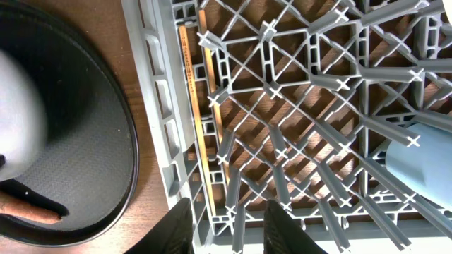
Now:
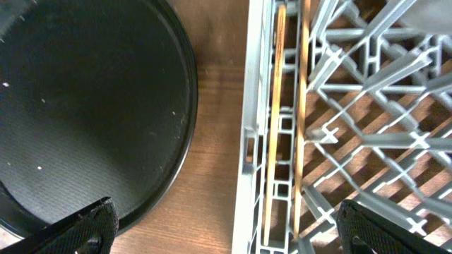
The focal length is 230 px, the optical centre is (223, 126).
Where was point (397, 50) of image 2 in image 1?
[285, 52]
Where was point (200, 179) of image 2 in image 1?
[156, 177]
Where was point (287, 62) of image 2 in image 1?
[198, 76]
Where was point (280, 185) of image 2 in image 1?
[215, 174]
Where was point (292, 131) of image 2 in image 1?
[215, 133]
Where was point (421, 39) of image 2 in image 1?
[304, 38]
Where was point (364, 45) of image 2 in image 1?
[259, 51]
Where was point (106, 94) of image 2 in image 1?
[54, 124]
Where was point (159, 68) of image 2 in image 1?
[92, 93]
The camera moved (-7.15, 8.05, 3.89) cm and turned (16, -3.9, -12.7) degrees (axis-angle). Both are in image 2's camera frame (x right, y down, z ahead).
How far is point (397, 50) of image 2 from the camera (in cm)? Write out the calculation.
Match in image 1: (285, 52)
Lens distortion: small
Corrected for the turn = (285, 52) rotated by (-16, 3.9, 12.7) degrees = (307, 134)
Shift in x = 307 − 397 = -90 px
Pixels from centre = 307 − 223 = 84 px
Depth = (focal length × move right − pixels from centre × move ahead) / shift = (230 × (-7.15) − 84 × 3.89) / (-90) = (-1644.5 − 326.76) / (-90) = -1971.26 / (-90) = 21.9 cm
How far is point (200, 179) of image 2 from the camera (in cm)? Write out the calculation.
Match in image 1: (156, 177)
Lens distortion: small
Corrected for the turn = (156, 177) rotated by (-16, 3.9, 12.7) degrees = (149, 232)
Shift in y = 232 − 179 = 53 px
Pixels from centre = 232 − 126 = 106 px
Depth = (focal length × move down − pixels from centre × move ahead) / shift = (230 × 8.05 − 106 × 3.89) / 53 = (1851.5 − 412.34) / 53 = 1439.16 / 53 = 27.2 cm
